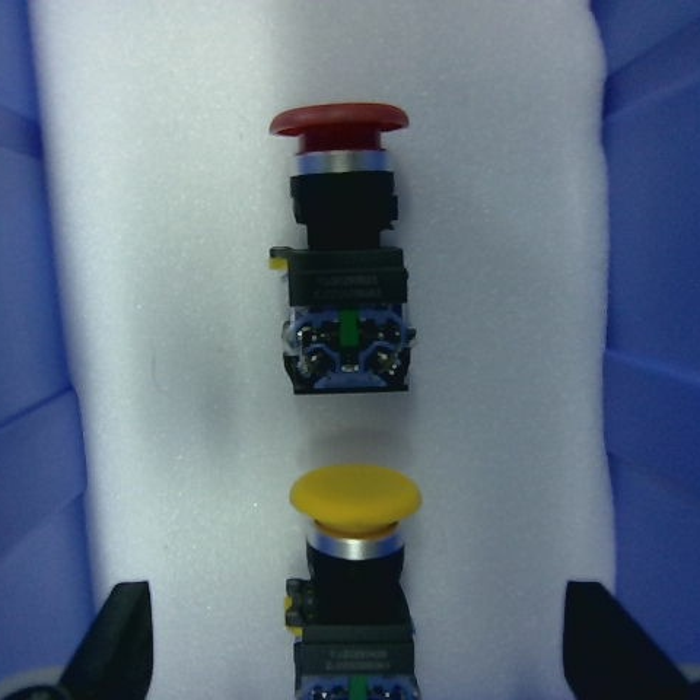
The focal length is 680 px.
Operator: From end to end, how long is the yellow-capped button at <355, 499>? Reply in plain English.
Robot: About 3.9 cm, I think.
Operator: Between the red-capped button at <347, 124> and the yellow-capped button at <355, 499>, what's the distance? Reply in plain English.
Robot: Best guess: 10.4 cm.
